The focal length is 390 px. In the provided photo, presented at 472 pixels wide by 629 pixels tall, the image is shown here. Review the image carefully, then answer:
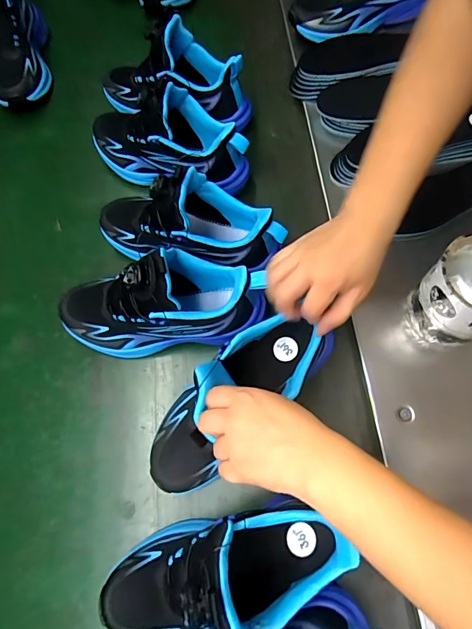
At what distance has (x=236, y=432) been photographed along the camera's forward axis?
12.04 inches

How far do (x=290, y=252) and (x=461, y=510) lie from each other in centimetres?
47.9

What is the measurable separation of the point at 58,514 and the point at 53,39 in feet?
2.394

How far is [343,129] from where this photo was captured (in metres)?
0.538

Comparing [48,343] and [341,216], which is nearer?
[341,216]

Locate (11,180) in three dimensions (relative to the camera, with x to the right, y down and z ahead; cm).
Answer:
(-33.9, -20.9, 61.2)

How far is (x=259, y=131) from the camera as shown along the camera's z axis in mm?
582

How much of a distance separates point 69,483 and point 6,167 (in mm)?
479

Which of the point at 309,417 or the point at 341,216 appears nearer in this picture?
the point at 309,417

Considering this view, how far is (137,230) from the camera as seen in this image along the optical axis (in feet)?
1.594

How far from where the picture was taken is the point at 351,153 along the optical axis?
50.5 centimetres

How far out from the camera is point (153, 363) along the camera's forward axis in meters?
0.490

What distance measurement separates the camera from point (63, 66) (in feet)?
2.156

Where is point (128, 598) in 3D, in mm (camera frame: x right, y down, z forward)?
(-91, 245, 377)

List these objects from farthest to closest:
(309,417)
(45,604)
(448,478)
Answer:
(448,478), (45,604), (309,417)

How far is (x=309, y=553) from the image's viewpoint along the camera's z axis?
37.9 cm

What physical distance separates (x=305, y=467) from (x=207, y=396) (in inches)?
4.12

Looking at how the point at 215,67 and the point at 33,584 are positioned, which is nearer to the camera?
the point at 33,584

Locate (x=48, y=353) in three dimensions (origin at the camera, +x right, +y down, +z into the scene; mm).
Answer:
(-231, 44, 516)

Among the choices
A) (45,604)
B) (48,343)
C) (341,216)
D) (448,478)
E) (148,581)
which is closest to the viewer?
(341,216)

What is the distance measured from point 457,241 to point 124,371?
39.3cm

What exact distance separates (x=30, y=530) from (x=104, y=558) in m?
0.087

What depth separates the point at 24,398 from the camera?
50.3 cm
